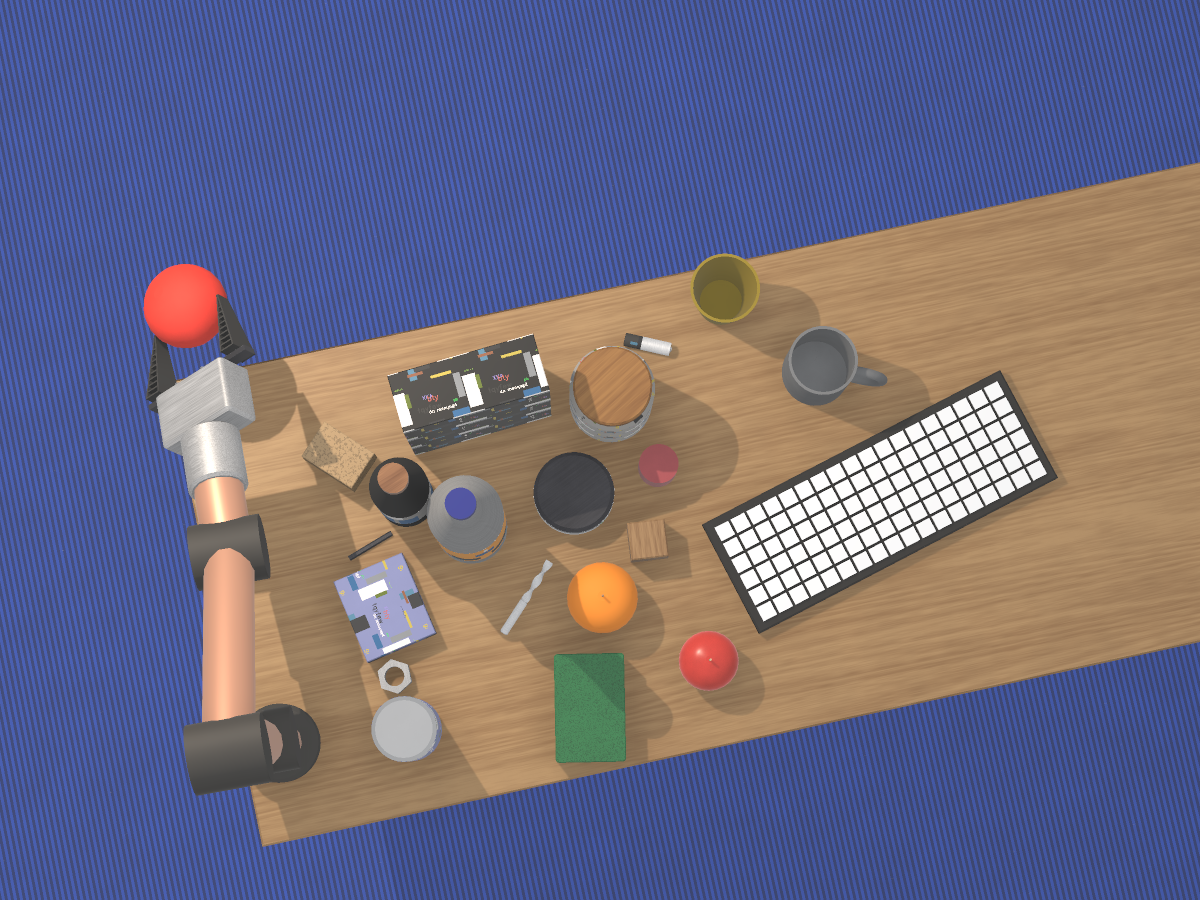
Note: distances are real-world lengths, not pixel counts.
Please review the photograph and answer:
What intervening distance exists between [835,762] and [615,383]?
1.17 meters

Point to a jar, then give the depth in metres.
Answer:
(611, 393), 2.822 metres

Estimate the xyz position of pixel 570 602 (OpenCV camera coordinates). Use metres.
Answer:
(-0.031, 0.158, 2.884)

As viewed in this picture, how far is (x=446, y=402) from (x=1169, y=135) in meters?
1.58

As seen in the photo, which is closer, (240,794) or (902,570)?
(902,570)

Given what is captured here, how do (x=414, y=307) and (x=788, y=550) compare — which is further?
(x=414, y=307)

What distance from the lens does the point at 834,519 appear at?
2929 mm

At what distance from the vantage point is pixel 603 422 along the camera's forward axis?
2819mm

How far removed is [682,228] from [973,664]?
1.15 m

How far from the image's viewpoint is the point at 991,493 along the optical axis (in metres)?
2.93

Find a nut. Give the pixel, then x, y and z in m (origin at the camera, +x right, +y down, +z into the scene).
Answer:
(383, 676), at (-0.227, 0.237, 2.906)

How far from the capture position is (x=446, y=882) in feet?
12.50

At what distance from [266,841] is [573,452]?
51.9 cm

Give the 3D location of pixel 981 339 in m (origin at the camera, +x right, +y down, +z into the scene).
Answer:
(0.408, -0.118, 2.968)

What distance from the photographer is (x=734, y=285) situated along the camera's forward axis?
296.7cm

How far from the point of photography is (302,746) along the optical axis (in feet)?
9.45

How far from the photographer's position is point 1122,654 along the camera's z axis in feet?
9.63

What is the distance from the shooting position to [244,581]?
2.58 m
